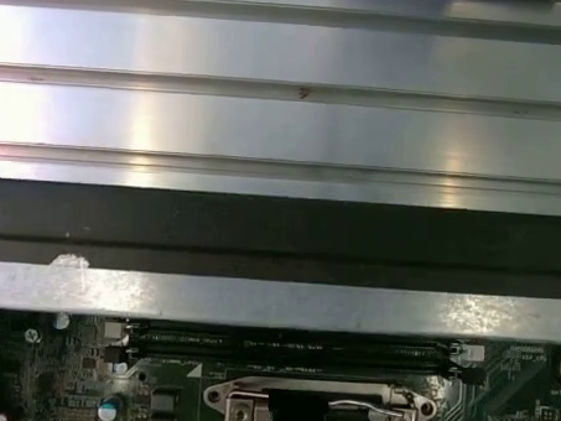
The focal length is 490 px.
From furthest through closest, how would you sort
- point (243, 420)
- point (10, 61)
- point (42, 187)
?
point (10, 61) → point (243, 420) → point (42, 187)

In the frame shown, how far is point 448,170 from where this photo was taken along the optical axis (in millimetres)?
252

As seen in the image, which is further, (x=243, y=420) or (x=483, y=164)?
(x=483, y=164)

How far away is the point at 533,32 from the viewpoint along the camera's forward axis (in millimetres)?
261

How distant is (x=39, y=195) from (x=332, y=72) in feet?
0.685

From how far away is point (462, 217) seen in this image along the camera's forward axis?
7.2cm

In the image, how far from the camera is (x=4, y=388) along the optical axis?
21.2cm

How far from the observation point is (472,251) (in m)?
0.071

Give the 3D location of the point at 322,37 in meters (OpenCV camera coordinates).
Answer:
(0.022, -0.090, 0.257)

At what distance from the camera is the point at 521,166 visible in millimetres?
252

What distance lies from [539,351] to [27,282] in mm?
223

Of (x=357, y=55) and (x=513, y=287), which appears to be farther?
(x=357, y=55)

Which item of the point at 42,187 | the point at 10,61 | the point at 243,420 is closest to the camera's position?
the point at 42,187

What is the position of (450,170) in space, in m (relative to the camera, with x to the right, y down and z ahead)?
(0.086, -0.020, 0.252)

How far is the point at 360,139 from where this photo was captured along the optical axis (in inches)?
9.98

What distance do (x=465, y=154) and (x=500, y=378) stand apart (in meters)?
0.110

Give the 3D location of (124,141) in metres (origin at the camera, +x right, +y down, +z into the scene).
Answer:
(-0.079, -0.035, 0.248)

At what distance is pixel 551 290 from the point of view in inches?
2.81

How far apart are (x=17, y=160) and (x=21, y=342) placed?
0.091 m

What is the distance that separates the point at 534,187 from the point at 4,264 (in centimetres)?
25.0

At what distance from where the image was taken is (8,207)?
6.9cm

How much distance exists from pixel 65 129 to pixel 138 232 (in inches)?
8.03

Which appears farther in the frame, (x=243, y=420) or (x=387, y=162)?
(x=387, y=162)
